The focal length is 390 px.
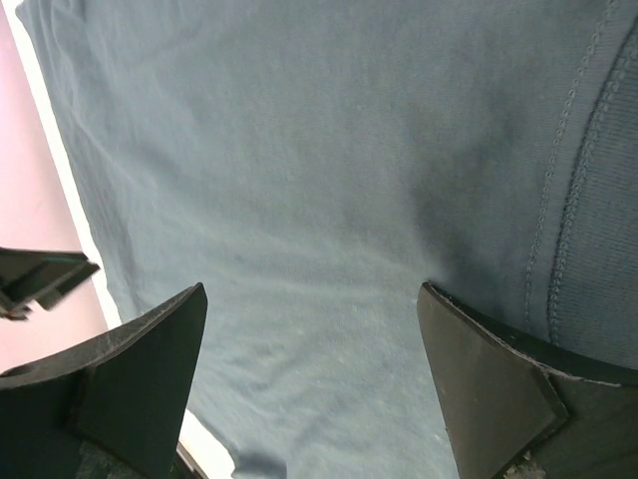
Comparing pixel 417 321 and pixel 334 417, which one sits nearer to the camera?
pixel 417 321

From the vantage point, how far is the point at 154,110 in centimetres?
28.5

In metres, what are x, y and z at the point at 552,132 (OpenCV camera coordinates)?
(0.063, -0.029, 0.103)

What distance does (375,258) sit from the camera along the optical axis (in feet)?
0.54

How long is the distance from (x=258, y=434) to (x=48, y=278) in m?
0.28

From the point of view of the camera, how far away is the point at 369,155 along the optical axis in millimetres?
151

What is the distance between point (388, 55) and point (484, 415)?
0.11m

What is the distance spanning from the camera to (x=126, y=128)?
33.8 centimetres

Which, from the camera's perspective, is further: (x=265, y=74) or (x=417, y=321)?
(x=265, y=74)

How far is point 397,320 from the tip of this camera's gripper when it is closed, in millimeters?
43

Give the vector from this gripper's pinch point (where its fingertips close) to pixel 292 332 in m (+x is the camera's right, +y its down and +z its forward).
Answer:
(-0.013, 0.035, 0.085)

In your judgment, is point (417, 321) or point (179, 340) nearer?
point (179, 340)

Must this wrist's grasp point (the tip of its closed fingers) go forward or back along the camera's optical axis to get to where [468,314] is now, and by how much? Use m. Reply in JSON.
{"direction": "back", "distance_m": 0.039}

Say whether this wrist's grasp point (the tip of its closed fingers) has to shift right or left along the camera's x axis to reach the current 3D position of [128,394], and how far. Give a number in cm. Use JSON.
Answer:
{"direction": "left", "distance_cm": 4.1}

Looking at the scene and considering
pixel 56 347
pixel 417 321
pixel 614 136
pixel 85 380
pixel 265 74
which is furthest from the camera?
pixel 56 347

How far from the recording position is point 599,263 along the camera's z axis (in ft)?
0.34

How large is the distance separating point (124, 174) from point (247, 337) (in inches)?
8.58

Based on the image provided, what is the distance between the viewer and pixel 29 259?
405mm

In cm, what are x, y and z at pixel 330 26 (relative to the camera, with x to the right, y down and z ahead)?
(0.5, -8.1, 14.6)

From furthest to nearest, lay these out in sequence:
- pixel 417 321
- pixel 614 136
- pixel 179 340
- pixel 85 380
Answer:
pixel 417 321 > pixel 179 340 > pixel 614 136 > pixel 85 380

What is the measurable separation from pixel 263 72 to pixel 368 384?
0.16 m

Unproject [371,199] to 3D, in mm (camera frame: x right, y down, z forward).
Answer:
(22, -17, 158)

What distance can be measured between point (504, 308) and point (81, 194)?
0.58 m

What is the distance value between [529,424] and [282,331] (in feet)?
0.59

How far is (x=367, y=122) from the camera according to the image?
14.7 centimetres

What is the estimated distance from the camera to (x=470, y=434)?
0.335 feet

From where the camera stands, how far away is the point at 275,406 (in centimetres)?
28.5
